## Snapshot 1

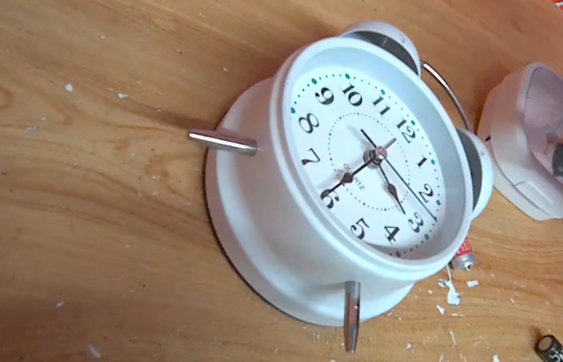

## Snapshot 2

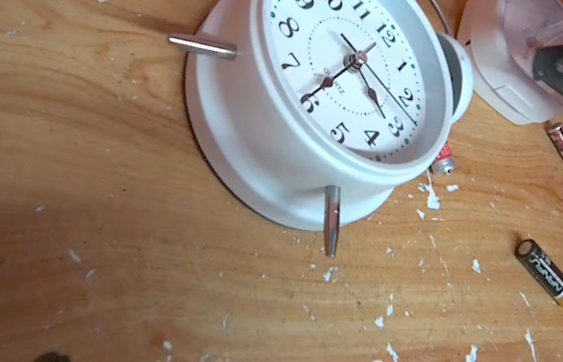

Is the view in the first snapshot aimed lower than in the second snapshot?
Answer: no
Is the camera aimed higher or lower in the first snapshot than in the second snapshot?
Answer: higher
